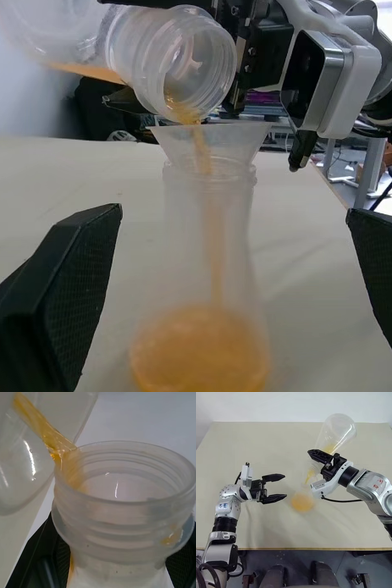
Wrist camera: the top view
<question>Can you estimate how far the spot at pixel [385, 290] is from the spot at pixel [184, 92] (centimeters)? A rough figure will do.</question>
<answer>Just about 12 cm.</answer>
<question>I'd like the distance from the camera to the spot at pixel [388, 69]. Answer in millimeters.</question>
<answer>About 260 mm.</answer>
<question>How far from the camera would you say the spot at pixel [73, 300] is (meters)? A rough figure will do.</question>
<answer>0.07 m.</answer>
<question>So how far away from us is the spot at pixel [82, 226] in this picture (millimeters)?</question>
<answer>Roughly 78 mm from the viewpoint.</answer>
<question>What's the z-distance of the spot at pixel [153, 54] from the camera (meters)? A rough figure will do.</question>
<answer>0.14 m, roughly.</answer>
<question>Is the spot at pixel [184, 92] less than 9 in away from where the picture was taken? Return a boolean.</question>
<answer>true</answer>
